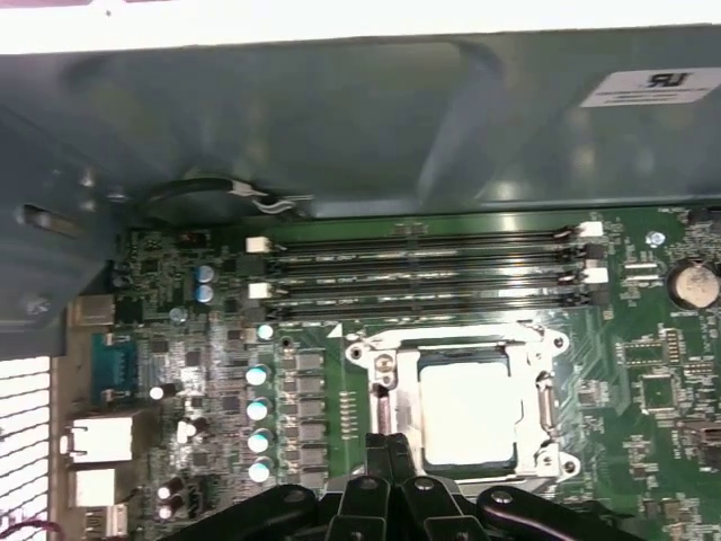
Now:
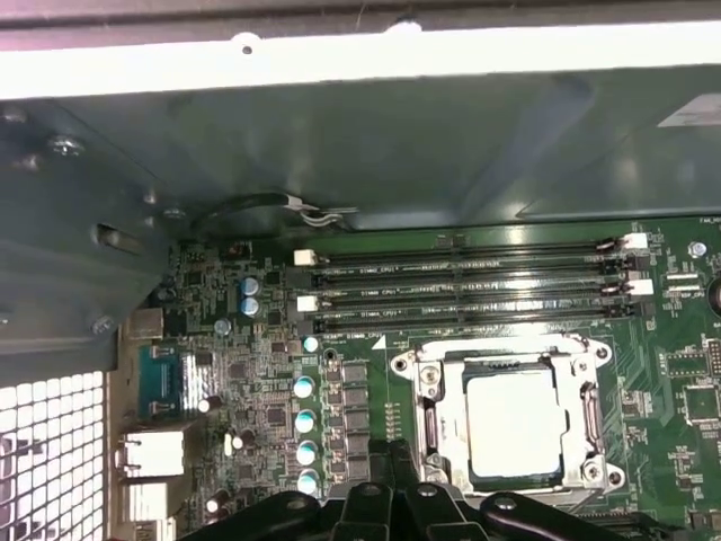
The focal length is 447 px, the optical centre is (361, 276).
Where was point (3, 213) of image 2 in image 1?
out of view
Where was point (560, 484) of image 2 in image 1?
[513, 472]
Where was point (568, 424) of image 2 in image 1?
[522, 413]
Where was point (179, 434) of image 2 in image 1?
[128, 420]
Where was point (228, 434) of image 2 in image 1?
[182, 421]
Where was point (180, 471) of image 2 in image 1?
[129, 457]
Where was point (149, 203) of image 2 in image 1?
[86, 186]
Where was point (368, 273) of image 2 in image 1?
[325, 261]
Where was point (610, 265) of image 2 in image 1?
[566, 254]
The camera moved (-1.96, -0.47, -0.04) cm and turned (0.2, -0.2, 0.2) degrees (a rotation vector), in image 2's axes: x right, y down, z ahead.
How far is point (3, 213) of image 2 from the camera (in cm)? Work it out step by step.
Match in image 1: out of view, so can't triangulate
Estimated depth: about 8.9 cm
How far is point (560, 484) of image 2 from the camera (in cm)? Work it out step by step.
Match in image 1: (513, 472)
Lens distortion: small
With the camera's turn undone = (513, 472) rotated by (-0.2, 0.2, -0.2) degrees = (516, 474)
Disparity in x = 516 - 560 = -44 px
Pixels from centre = 516 - 361 = 155 px
Depth = (focal length * move right - pixels from centre * move ahead) / disparity = (447 * (-1.96) - 155 * (-0.04)) / (-44) = (-876.12 - (-6.2)) / (-44) = -869.92 / (-44) = 19.8 cm
